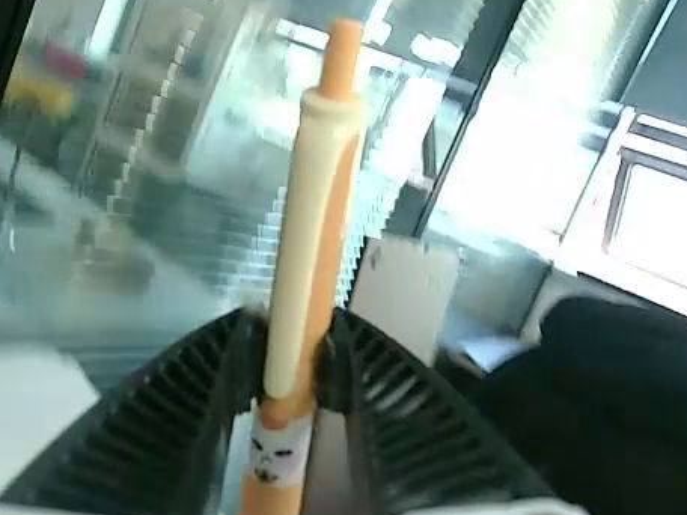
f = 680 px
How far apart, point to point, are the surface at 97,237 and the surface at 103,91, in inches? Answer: The real-world distance between the surface at 97,237 and the surface at 103,91 is approximately 7.3 inches.
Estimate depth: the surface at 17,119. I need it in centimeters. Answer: Looking through the camera, the surface at 17,119 is about 71.3 centimeters away.
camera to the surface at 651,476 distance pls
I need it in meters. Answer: The surface at 651,476 has a depth from the camera of 0.720 meters.
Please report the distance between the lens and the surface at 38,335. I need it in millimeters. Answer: From the viewpoint of this photo, the surface at 38,335 is 841 millimeters away.
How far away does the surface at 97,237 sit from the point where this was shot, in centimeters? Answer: From where the picture was taken, the surface at 97,237 is about 85.0 centimeters away.
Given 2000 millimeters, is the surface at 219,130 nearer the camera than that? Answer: Yep.
